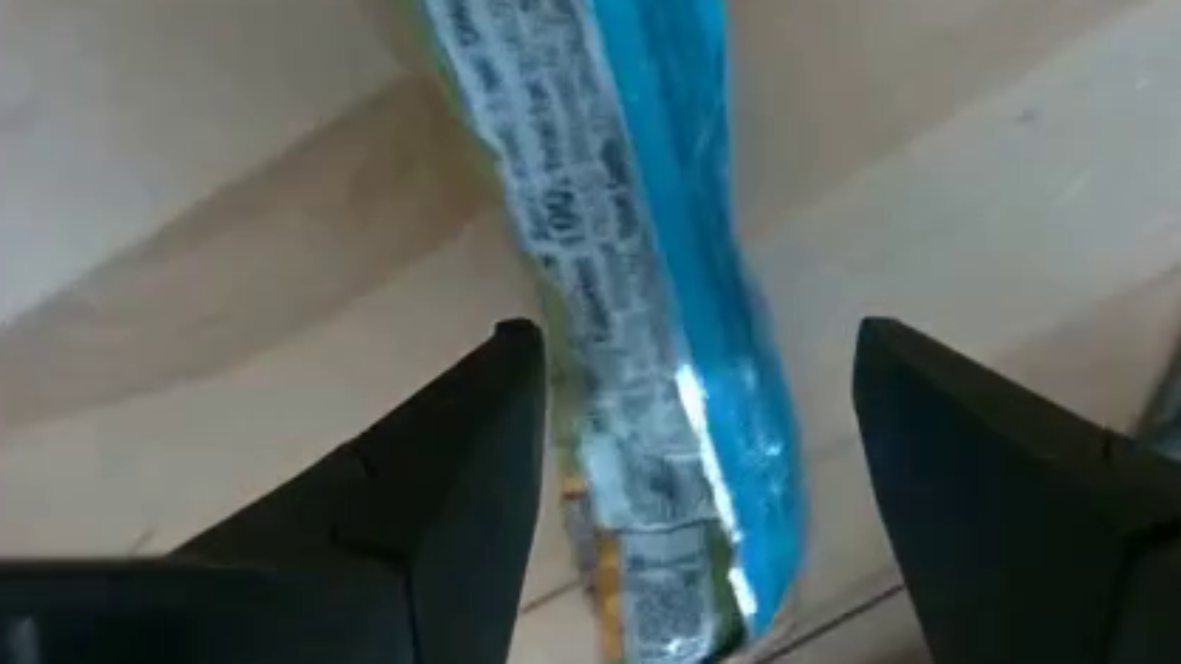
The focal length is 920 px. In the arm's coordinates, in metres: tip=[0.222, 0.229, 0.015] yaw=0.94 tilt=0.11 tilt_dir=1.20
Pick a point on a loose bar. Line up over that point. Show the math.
Loose bar: pixel (634, 233)
Going straight down, the gripper lands at: (720, 358)
Offset right in the picture: about -0.011 m
Offset up in the picture: about 0.017 m
Picture right, in the arm's axes = (cos(yaw), sin(yaw)) = (cos(0.94), sin(0.94)) = (0.590, 0.808)
Picture up, in the arm's axes = (-sin(yaw), cos(yaw)) = (-0.808, 0.590)
Move = offset right * picture right + offset up * picture up = -0.011 * (0.590, 0.808) + 0.017 * (-0.808, 0.590) = (-0.020, 0.001) m
New position = tip + move = (0.222, 0.229) + (-0.020, 0.001) = (0.202, 0.230) m
Distance to move = sqrt((-0.020)^2 + 0.001^2) = 0.02002 m
Lined up already (within 0.02 m)? 0.02002 >= 0.02, so no
